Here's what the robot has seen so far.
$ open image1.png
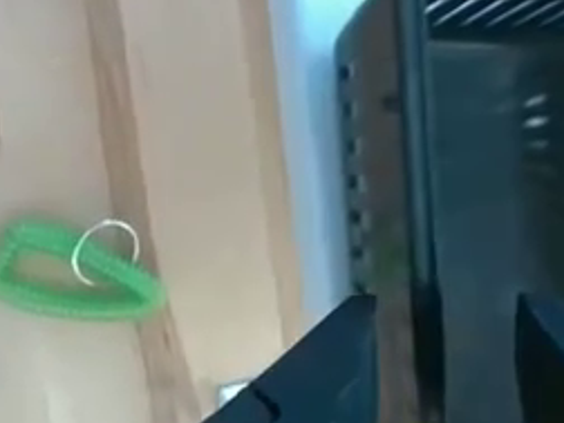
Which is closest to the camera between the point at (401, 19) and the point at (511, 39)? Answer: The point at (401, 19)
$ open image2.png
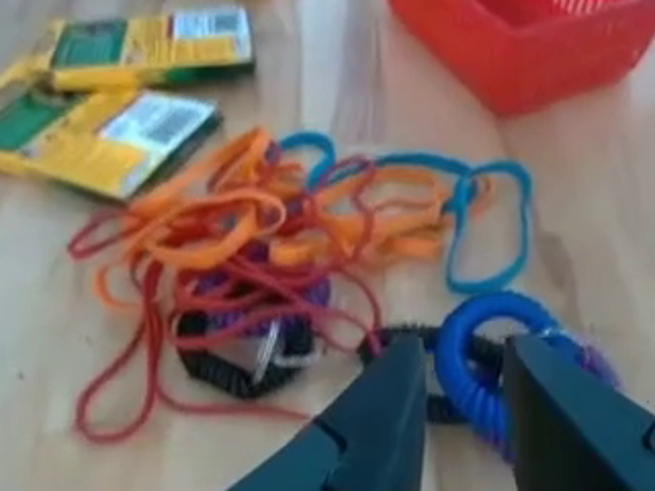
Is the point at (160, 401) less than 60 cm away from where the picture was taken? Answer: Yes
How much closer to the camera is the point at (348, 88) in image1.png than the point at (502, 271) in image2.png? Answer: 12.9 cm
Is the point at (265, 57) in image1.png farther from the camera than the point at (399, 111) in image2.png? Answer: No
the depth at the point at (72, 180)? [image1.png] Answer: 27.1 cm
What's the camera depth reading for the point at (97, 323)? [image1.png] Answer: 27.8 cm
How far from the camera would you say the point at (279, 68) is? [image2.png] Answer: 37.3 cm
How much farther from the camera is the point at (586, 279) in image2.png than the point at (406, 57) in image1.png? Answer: 16.3 cm
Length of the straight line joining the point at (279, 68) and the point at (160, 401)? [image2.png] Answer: 20.3 cm
